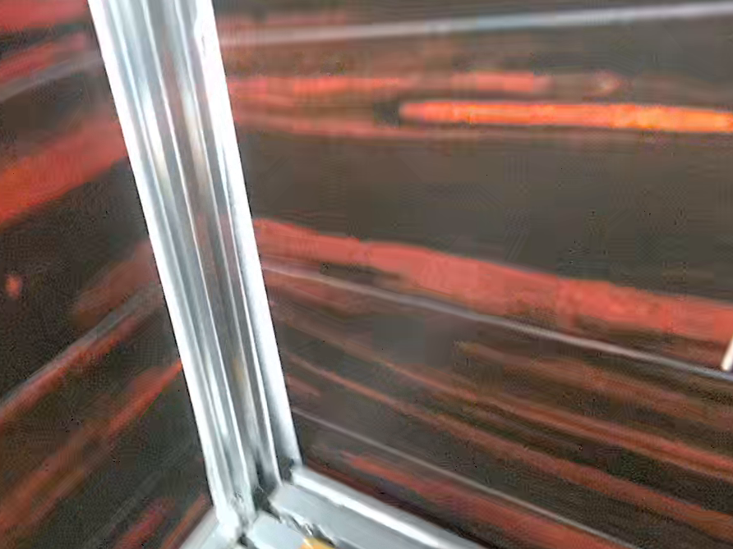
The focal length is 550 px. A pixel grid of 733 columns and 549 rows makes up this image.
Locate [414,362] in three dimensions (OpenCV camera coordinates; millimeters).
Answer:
(23, 45, 303)

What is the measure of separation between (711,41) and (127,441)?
11.33 inches

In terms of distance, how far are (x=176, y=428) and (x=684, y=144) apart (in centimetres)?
27.6

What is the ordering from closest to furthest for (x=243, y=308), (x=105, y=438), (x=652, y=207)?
(x=652, y=207) < (x=105, y=438) < (x=243, y=308)

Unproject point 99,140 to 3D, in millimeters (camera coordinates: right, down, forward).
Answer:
(-125, -60, 248)

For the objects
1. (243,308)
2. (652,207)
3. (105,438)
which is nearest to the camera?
(652,207)

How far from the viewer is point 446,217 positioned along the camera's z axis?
0.840 feet

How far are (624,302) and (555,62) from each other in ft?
0.284

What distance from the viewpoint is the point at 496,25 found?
21.5cm

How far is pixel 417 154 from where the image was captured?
9.80 inches

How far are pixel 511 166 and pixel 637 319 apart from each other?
7.2 cm

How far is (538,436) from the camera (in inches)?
11.31

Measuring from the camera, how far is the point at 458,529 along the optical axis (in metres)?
0.347

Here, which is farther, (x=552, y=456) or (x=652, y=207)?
(x=552, y=456)

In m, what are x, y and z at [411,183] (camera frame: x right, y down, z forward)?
(0.016, -0.035, 0.256)

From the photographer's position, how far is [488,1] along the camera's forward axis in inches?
8.35

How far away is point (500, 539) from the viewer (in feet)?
1.093

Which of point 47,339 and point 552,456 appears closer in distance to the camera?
point 47,339

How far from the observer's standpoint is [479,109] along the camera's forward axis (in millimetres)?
230

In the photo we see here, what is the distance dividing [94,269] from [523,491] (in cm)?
24.7

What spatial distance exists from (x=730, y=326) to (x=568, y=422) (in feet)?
0.247

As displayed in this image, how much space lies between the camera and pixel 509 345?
271mm

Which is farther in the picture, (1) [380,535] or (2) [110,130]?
(1) [380,535]
